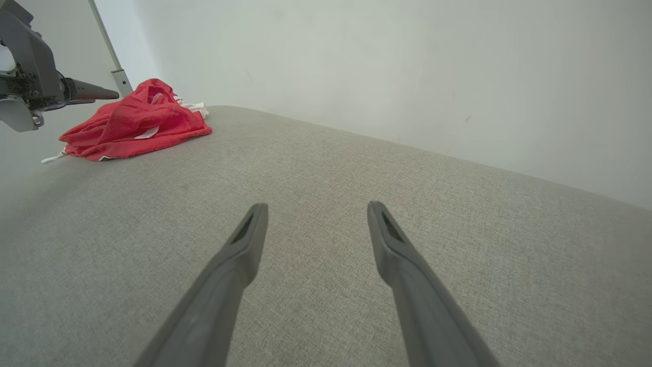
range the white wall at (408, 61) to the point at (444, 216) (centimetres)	36.1
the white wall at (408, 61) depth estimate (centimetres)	45.2
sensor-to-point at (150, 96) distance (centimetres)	40.6
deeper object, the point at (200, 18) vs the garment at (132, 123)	point at (200, 18)
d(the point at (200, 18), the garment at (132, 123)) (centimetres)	55.1
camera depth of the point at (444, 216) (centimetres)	21.9
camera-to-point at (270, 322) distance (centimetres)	15.4
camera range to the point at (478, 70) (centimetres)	40.0
